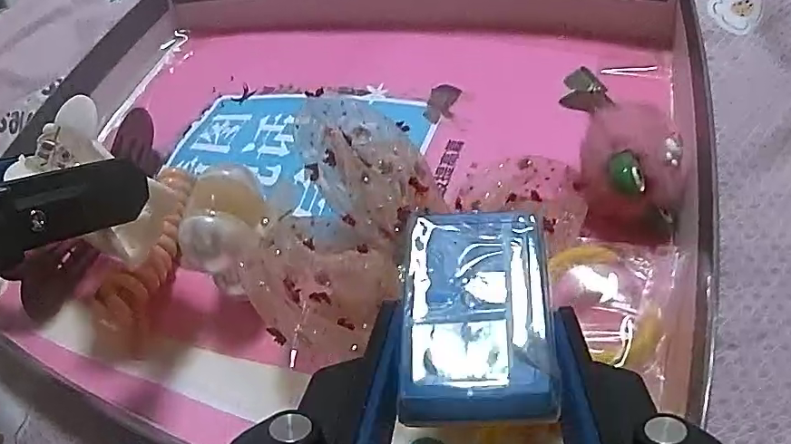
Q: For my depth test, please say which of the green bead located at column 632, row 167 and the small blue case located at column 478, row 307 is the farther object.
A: The green bead.
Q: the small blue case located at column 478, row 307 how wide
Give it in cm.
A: 3 cm.
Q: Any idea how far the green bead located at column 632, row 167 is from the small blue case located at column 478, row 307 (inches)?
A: 3 in.
